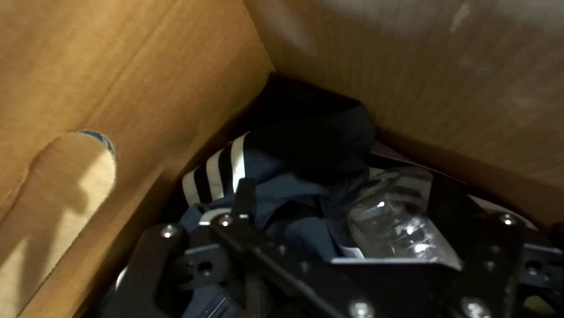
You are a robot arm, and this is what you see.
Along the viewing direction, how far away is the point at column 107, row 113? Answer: Looks like 0.147 m.
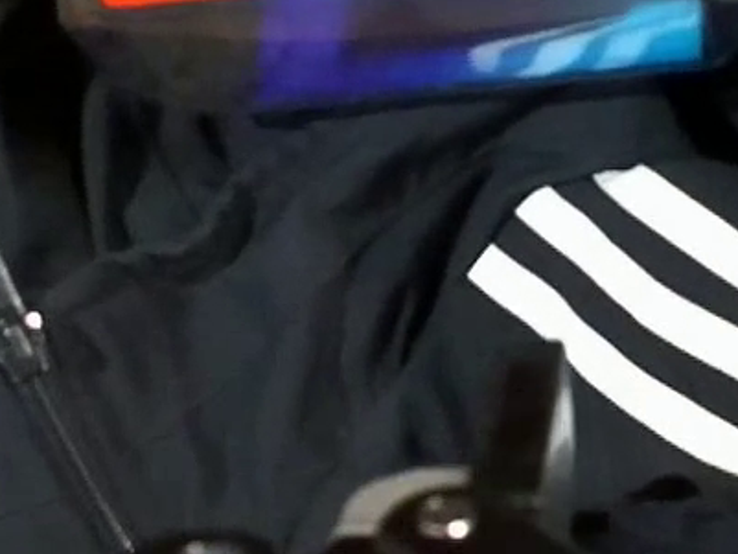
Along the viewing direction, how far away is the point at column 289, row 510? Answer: Looks like 0.322 m.
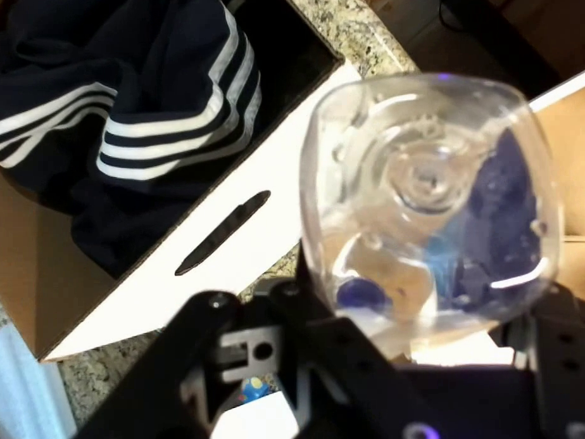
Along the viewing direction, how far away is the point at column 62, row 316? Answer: Looks like 0.425 m.
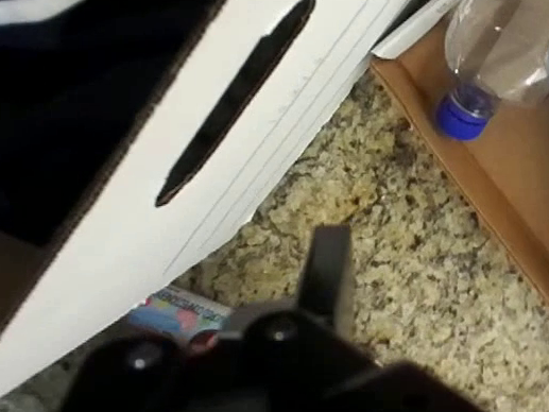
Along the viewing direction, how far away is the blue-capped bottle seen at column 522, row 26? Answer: Looks like 0.369 m.
